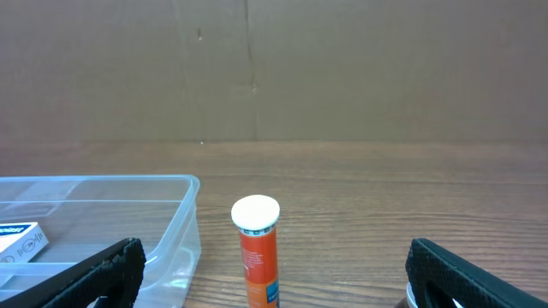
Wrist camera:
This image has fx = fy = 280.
Along the approach direction, how far is the container at (92,210) past the fingertips?
Still 21.6 cm.
Looking at the image, how far left or right of the fingertips is the container at (92,210)?
23.1 cm to the left to line up with the container at (92,210).
Say whether the white cap at (255,210) is less than 20 cm from the pincer tips. True or false?
true
